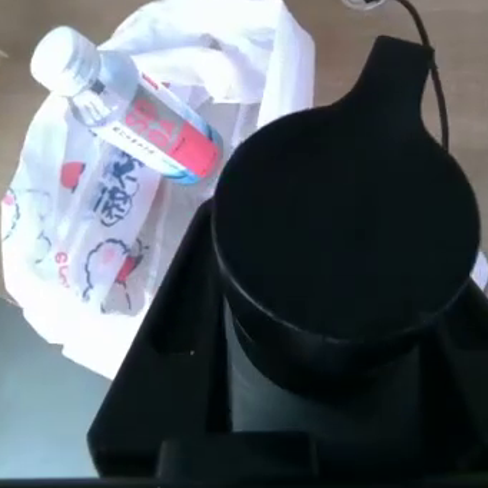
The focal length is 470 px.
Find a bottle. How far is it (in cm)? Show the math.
Position in the image: (125, 106)
Opposite edges: (101, 138), (149, 79)
Size in the image = sqrt((149 - 101)^2 + (138 - 79)^2) = 76 px
Actual size: about 5.3 cm
Distance = focal length * actual size / size in the image = 470 * 5.3 / 76 = 32.8 cm
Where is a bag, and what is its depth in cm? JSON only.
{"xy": [96, 215], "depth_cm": 45.8}
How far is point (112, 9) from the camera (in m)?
0.619
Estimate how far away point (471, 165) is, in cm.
33.8
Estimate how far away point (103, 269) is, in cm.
45.4
